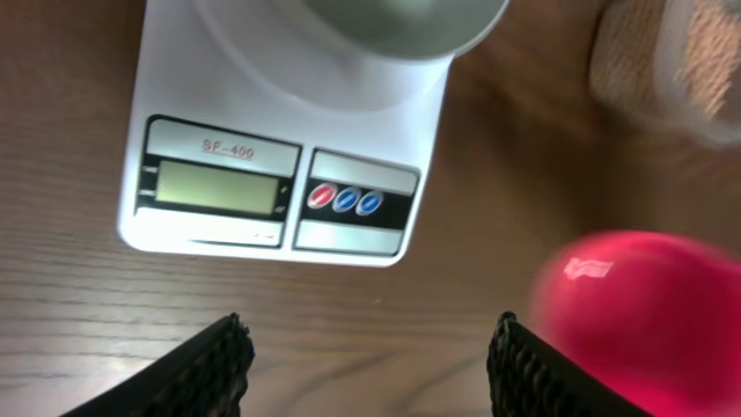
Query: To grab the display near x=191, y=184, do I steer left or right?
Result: left
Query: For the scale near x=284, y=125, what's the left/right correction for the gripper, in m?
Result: left by 0.043
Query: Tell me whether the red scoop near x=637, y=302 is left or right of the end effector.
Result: right
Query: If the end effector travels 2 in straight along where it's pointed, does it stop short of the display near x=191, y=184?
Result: Yes.
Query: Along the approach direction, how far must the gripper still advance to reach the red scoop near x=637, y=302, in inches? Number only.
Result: 1.2
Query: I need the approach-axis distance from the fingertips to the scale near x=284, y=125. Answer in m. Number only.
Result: 0.110
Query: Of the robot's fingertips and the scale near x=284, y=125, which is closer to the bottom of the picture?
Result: The robot's fingertips.
